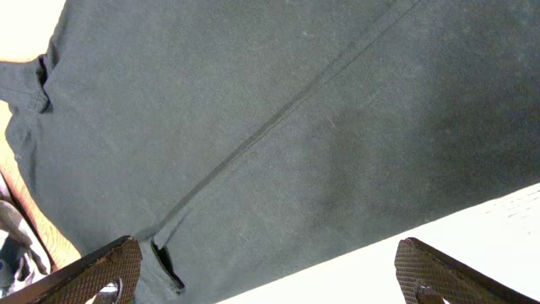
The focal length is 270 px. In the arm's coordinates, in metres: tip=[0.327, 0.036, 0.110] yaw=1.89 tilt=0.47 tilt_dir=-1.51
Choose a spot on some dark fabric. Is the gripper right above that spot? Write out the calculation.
Dark fabric: at (259, 132)
Where the gripper would land: (342, 154)
Error right in the image ≈ -0.069 m
Error up in the image ≈ 0.008 m
Image right, in the arm's axes = (cos(yaw), sin(yaw)) = (cos(1.89), sin(1.89)) = (-0.314, 0.949)
Image up, in the arm's axes = (-sin(yaw), cos(yaw)) = (-0.949, -0.314)
Move = error right × image right + error up × image up = -0.069 × (-0.314, 0.949) + 0.008 × (-0.949, -0.314) = (0.014, -0.068) m
Goal = tip + move = (0.327, 0.036) + (0.014, -0.068) = (0.341, -0.032) m
Length of the move = √(0.014² + (-0.068)²) = 0.069 m
Lined up (within 0.02 m)? 0.069 ≥ 0.02, so no
